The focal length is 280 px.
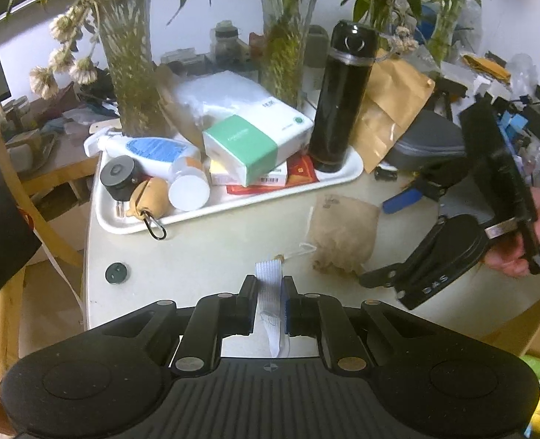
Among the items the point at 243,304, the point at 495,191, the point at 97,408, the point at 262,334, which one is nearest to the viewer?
the point at 97,408

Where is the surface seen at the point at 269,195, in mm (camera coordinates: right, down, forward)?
(-1, -33, 377)

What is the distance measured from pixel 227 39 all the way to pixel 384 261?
2.305 ft

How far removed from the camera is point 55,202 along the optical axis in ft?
2.109

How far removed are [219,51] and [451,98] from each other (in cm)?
63.7

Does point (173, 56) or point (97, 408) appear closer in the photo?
point (97, 408)

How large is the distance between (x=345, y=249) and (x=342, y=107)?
19.6 cm

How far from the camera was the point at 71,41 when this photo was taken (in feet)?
0.461

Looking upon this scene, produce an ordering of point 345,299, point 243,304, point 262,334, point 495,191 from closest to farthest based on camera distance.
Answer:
point 243,304 → point 495,191 → point 262,334 → point 345,299

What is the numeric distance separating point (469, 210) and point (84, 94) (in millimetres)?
797

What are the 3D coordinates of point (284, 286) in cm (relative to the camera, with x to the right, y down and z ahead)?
(0.6, 3.1, 12.4)

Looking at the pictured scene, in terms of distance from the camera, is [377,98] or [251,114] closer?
[251,114]

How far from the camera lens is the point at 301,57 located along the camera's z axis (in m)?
0.405

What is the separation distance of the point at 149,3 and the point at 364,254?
1.569ft

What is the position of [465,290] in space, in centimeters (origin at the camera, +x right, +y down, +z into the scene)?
(28.5, 10.3, 31.6)

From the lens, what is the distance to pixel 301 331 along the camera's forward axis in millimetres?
96

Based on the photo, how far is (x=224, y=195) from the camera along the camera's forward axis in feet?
1.275

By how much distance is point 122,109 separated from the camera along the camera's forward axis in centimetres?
38.2

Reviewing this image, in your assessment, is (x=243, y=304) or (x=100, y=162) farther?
(x=100, y=162)

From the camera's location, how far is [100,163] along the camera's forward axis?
412 millimetres

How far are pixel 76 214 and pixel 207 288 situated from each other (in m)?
0.612

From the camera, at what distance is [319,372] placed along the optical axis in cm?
5.8

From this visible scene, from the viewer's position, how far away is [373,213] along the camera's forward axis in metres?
0.379
